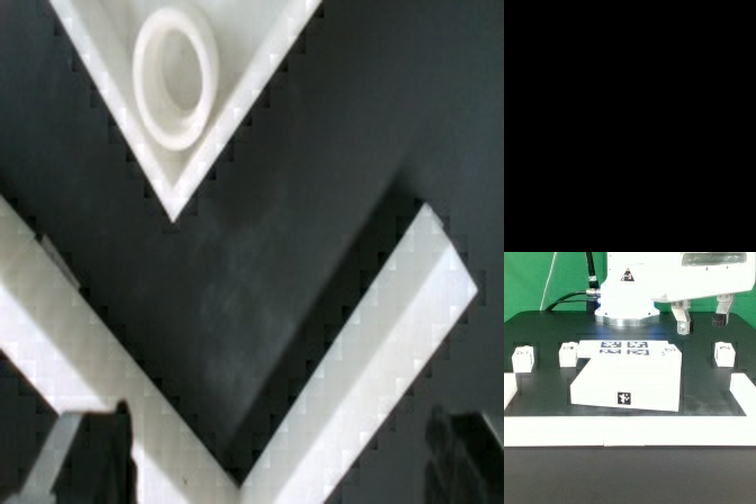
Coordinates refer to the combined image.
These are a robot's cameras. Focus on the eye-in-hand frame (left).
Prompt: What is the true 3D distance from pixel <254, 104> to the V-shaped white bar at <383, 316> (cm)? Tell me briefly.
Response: Just about 8.8 cm.

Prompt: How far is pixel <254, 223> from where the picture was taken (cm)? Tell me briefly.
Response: Depth: 19.0 cm.

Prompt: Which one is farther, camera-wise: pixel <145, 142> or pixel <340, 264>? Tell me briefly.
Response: The farther one is pixel <340, 264>.

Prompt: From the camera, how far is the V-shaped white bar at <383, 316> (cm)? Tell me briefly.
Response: About 18.1 cm.

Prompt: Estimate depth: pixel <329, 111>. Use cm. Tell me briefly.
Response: The camera is 17.6 cm from pixel <329, 111>.

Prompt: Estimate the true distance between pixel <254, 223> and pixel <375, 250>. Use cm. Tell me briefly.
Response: Best guess: 6.5 cm.

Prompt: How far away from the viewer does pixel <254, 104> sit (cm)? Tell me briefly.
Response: About 17.6 cm from the camera.

